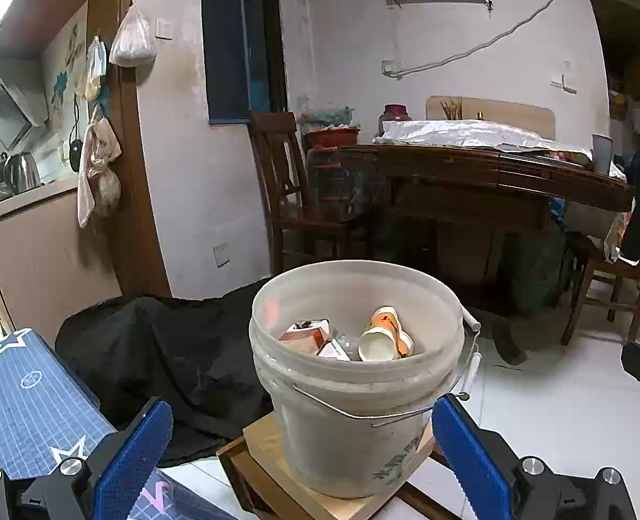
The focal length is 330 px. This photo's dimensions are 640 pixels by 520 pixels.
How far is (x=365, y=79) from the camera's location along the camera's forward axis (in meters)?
1.70

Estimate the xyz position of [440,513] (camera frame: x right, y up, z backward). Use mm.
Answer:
(291, -563, -535)

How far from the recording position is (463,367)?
303 mm

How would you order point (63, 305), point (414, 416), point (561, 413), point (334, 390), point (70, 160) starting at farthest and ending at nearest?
point (70, 160)
point (63, 305)
point (561, 413)
point (414, 416)
point (334, 390)

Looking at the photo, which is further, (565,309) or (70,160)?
(565,309)

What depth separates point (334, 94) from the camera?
1805 mm

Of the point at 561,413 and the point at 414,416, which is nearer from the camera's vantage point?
the point at 414,416

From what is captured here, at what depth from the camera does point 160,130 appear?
0.96 metres

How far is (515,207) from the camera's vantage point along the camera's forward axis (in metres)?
0.73

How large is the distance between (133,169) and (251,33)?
121.0cm

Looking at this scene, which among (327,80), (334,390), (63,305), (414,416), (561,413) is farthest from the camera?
(327,80)

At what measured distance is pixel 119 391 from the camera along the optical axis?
2.307 ft

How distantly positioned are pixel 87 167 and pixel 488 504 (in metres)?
1.16

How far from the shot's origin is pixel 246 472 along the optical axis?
474mm

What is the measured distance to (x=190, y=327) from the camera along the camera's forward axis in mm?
933

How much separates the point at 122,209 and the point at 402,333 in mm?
996

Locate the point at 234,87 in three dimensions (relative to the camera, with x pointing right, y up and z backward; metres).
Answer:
(-0.383, 0.825, -1.339)

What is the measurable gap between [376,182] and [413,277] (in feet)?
4.29

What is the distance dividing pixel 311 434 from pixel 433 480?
0.56 metres

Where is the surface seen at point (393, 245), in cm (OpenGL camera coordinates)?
(38.8, 8.0, -168.1)

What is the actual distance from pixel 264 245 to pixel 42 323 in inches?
42.80

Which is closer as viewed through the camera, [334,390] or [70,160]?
[334,390]

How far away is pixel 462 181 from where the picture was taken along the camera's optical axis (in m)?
0.68
